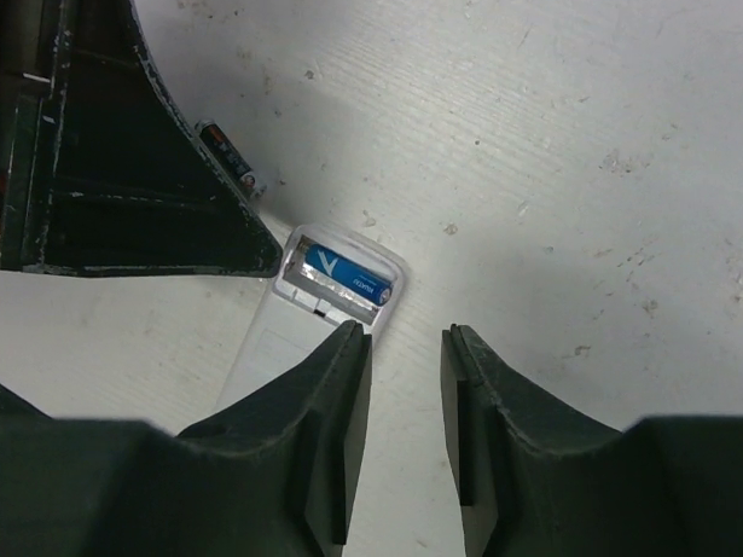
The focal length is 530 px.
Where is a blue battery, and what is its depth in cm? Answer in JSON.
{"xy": [346, 272], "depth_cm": 22.4}
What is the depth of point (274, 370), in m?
0.234
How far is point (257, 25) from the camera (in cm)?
23.7
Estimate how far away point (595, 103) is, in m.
0.217
